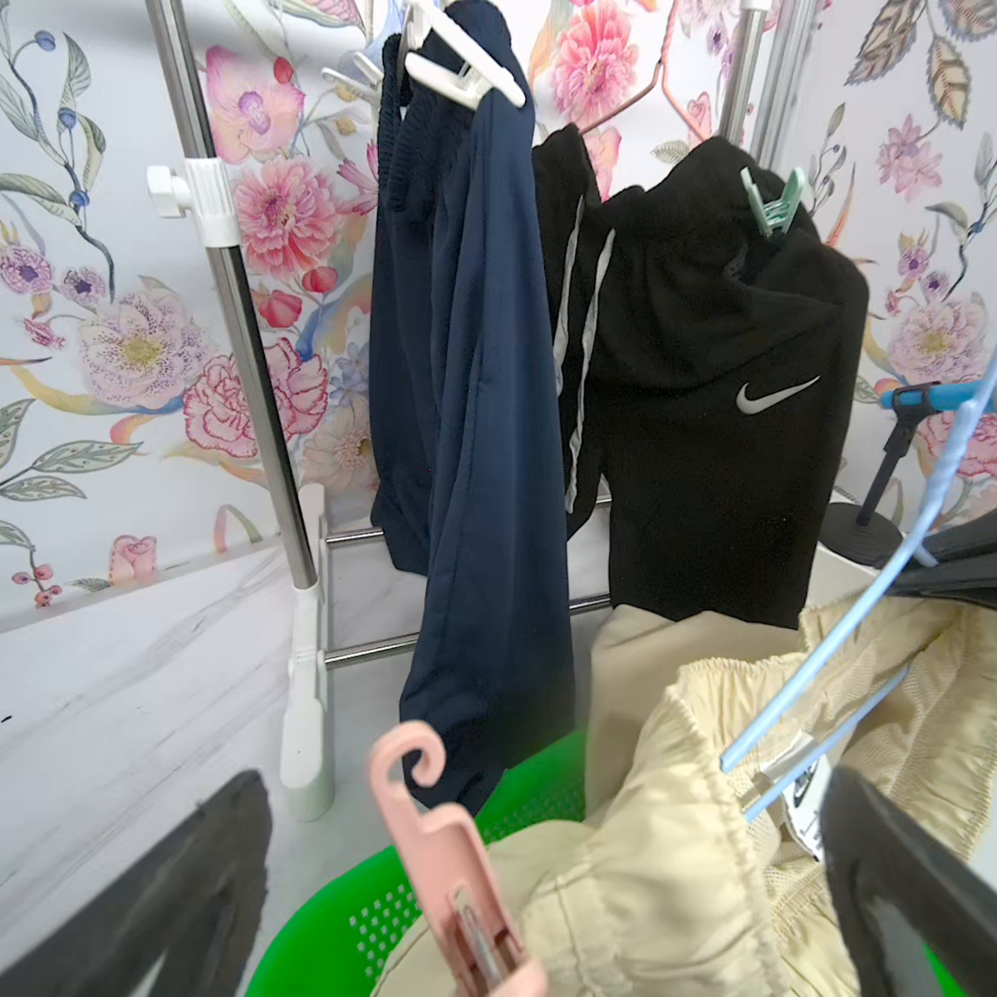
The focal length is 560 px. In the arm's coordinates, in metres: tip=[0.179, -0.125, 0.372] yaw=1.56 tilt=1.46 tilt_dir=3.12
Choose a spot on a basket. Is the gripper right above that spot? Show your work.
Basket: pixel (326, 957)
Going straight down, the gripper lands at: (534, 925)
Offset right in the picture ≈ -0.105 m
Offset up in the picture ≈ 0.073 m (measured in the arm's xy plane; from this camera angle, the point appears below the landing spot)
Picture right, in the arm's axes = (cos(yaw), sin(yaw)) = (cos(1.56), sin(1.56)) = (0.011, 1.000)
Picture up, in the arm's axes = (-sin(yaw), cos(yaw)) = (-1.000, 0.011)
Move = offset right × picture right + offset up × picture up = -0.105 × (0.011, 1.000) + 0.073 × (-1.000, 0.011) = (-0.074, -0.104) m
Goal = tip + move = (0.179, -0.125) + (-0.074, -0.104) = (0.105, -0.229) m
Length of the move = √((-0.074)² + (-0.104)²) = 0.128 m
Lined up (within 0.02 m)? 0.128 ≥ 0.02, so no
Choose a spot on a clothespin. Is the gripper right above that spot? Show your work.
Clothespin: pixel (774, 216)
Going straight down, the gripper lands at: (534, 925)
Offset right in the picture ≈ 0.149 m
Offset up in the picture ≈ 0.348 m
Picture right, in the arm's axes = (cos(yaw), sin(yaw)) = (cos(1.56), sin(1.56)) = (0.011, 1.000)
Picture up, in the arm's axes = (-sin(yaw), cos(yaw)) = (-1.000, 0.011)
Move = offset right × picture right + offset up × picture up = 0.149 × (0.011, 1.000) + 0.348 × (-1.000, 0.011) = (-0.346, 0.153) m
Goal = tip + move = (0.179, -0.125) + (-0.346, 0.153) = (-0.167, 0.028) m
Length of the move = √((-0.346)² + 0.153²) = 0.378 m
Lined up (within 0.02 m)? 0.378 ≥ 0.02, so no
